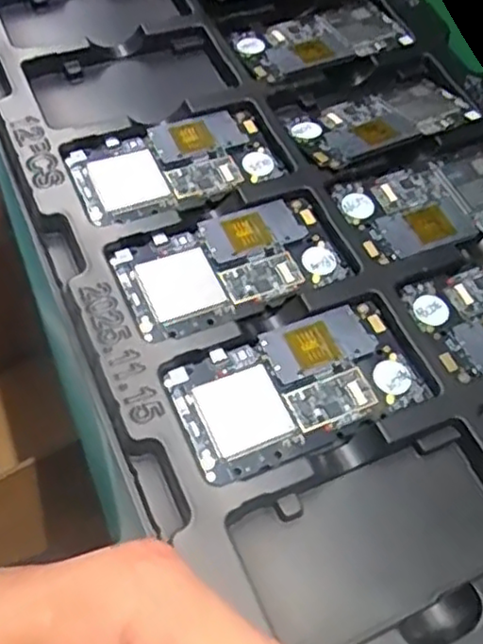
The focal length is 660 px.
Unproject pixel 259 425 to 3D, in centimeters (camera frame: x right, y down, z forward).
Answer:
(0.9, 5.2, 33.3)

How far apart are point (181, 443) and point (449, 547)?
0.138 metres

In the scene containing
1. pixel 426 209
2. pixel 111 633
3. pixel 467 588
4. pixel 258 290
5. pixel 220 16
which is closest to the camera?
pixel 111 633

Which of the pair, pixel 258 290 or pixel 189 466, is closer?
pixel 189 466

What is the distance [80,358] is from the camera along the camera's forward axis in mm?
347

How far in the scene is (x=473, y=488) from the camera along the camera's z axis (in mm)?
329

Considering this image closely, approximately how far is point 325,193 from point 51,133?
17.8 centimetres

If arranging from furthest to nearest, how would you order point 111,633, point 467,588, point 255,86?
point 255,86 > point 467,588 > point 111,633

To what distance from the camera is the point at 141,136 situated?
43.5cm

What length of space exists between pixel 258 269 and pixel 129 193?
9.4cm

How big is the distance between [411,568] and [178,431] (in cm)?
12.9

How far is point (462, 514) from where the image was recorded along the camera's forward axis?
1.061 feet

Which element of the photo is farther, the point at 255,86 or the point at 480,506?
the point at 255,86

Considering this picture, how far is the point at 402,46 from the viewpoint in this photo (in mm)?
495

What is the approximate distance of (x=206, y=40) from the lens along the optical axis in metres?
0.492

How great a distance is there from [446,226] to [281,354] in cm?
14.2

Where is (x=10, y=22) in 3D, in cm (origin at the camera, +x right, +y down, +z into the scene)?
(-17.3, -22.4, 50.5)

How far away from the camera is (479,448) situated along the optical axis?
338mm

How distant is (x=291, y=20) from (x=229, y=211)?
19.4cm

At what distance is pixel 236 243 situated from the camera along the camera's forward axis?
0.397 meters

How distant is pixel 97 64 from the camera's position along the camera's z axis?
1.592 feet

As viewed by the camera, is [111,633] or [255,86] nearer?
[111,633]

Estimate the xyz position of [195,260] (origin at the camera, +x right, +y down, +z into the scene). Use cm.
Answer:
(-2.7, -3.6, 38.8)
